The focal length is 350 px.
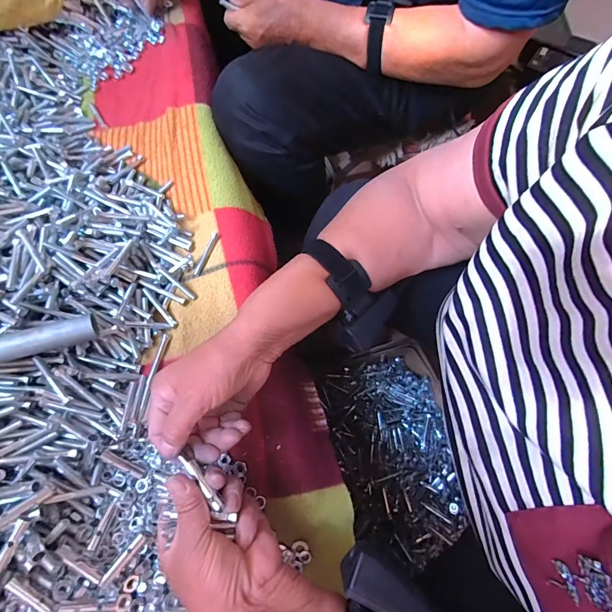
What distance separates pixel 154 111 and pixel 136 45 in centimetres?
14.1

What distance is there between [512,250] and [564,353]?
0.260ft

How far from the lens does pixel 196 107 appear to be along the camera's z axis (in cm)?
50.6

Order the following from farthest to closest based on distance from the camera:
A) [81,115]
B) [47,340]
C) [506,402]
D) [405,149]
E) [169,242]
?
[405,149] → [81,115] → [169,242] → [47,340] → [506,402]

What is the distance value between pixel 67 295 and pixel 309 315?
261mm

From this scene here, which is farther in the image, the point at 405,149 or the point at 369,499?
the point at 405,149

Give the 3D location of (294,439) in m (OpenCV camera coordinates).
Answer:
(-0.012, 0.141, 0.368)

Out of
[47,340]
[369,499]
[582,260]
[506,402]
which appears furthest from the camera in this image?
[369,499]

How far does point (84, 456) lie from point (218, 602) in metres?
0.193

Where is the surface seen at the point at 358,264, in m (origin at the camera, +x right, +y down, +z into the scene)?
(0.048, -0.038, 0.320)

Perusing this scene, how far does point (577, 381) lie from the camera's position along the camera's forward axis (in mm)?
235

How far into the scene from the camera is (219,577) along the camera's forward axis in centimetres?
24.1

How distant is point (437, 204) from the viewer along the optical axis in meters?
0.312

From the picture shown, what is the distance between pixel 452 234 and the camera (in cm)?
33.2

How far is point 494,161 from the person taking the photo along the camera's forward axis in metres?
0.253

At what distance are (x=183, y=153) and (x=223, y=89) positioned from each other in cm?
10.1

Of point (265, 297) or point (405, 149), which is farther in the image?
point (405, 149)

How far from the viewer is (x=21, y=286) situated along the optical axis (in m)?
0.346

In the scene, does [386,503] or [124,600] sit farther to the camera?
[386,503]

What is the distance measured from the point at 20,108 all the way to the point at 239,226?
35.1 cm

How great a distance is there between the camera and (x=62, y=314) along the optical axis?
14.28 inches

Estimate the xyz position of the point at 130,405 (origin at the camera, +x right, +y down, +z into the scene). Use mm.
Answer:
(-180, 102, 358)

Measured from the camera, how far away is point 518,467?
10.89 inches
